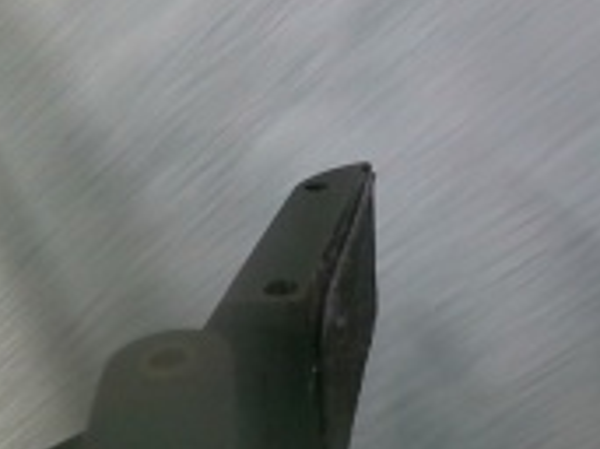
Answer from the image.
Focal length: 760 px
Which sits closer to the camera, the spot at 233,149 or the spot at 370,443, in this frame? Return JSON. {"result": "spot at 370,443"}
Tell me how far into the scene the spot at 314,299 sits, measured from the camera. [millimeters] Return JSON. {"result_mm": 75}
Quick one: depth of the spot at 205,177? [millimeters] Return JSON. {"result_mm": 176}
How much distance separates the camera from the spot at 22,222? [millimeters] Return JSON. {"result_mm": 192}
How far is the spot at 380,166 from me, looking through this camera? [millimeters] Return JSON. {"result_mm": 157}
Can you measure the spot at 380,166 to the spot at 22,222? [millimeters] Return JSON. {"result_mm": 86}
270 mm — is the spot at 443,8 closer than that to the camera? Return JSON. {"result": true}
Measure the straight-line distance from the spot at 370,443 to the spot at 443,8. [millimeters] Return JSON. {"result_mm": 95}
